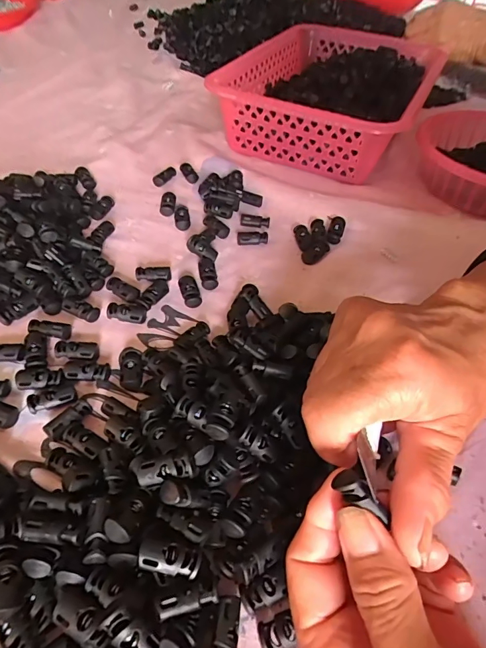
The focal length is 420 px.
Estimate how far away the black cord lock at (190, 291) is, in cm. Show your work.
Opposite edges: (184, 275), (196, 308)
Actual size ≈ 2.7 cm
Size in the image = √((196 − 184)² + (308 − 275)²) = 35 px
Distance from the camera = focal length × actual size / size in the image = 420 × 2.7 / 35 = 32.4 cm
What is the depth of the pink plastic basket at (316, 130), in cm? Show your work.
Opposite edges: (205, 78), (437, 78)
Actual size ≈ 29.2 cm
Size in the image = 437 − 205 = 232 px
Distance from the camera = focal length × actual size / size in the image = 420 × 29.2 / 232 = 52.9 cm
